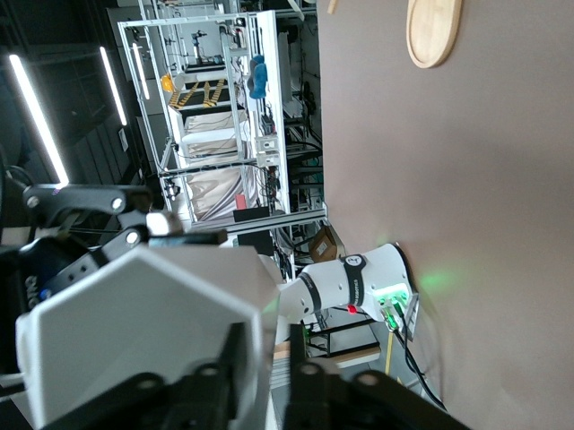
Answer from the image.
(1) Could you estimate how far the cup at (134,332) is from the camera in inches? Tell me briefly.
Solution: Somewhere near 5.9 inches.
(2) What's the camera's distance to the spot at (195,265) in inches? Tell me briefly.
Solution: Approximately 6.3 inches.
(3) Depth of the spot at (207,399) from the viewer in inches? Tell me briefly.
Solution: Looks like 3.9 inches.
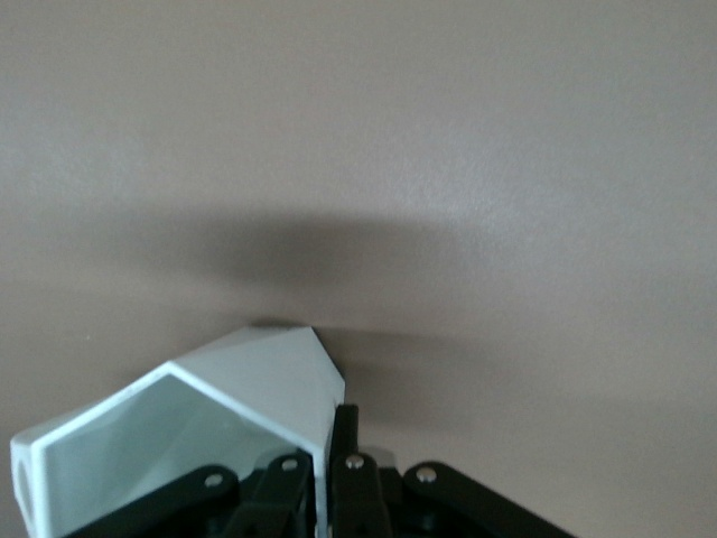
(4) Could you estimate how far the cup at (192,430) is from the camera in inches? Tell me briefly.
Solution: Somewhere near 6.8 inches.
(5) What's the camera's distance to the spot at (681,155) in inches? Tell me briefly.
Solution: Approximately 7.5 inches.
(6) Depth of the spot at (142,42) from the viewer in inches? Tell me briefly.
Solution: Looks like 7.9 inches.
